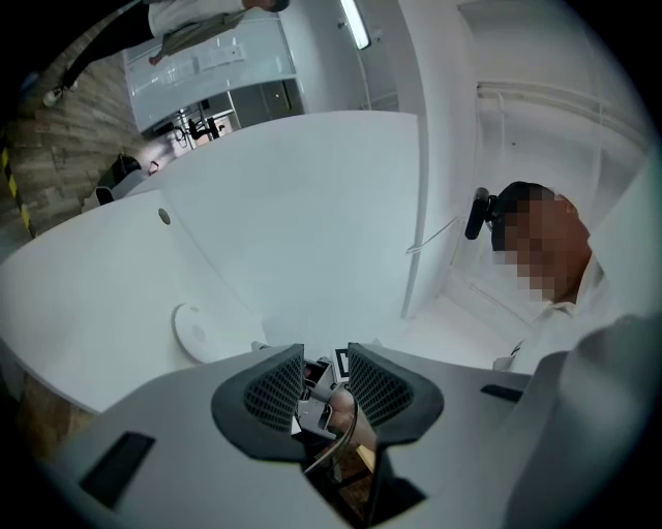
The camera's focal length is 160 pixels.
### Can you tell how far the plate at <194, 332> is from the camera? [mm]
300

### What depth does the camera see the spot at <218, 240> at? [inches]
22.5

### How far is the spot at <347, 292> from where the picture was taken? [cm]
117.4

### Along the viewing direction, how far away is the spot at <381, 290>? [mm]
1439

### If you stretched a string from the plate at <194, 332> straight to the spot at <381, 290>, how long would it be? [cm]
140.5

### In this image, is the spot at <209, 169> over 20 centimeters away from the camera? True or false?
True

